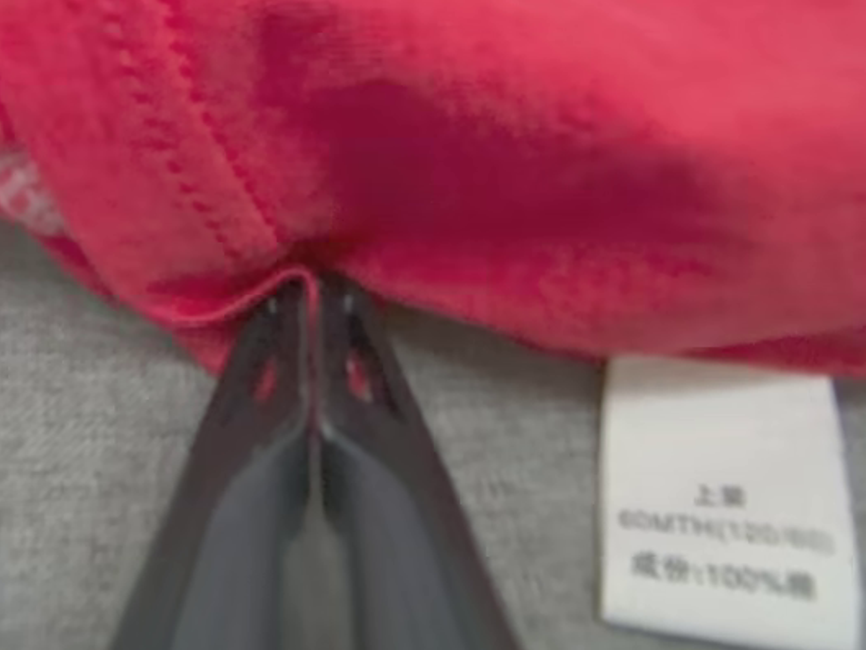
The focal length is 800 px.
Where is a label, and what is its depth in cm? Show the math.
Pixel: (730, 508)
Edge pixels: (727, 646), (738, 366)
Size in pixels = sqrt((738 - 727)**2 + (646 - 366)**2) = 280 px
Real size ~ 3.4 cm
Depth = focal length * real size / size in pixels = 800 * 3.4 / 280 = 9.7 cm
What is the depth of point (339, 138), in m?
0.085
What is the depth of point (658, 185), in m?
0.084
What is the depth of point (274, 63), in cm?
8.0
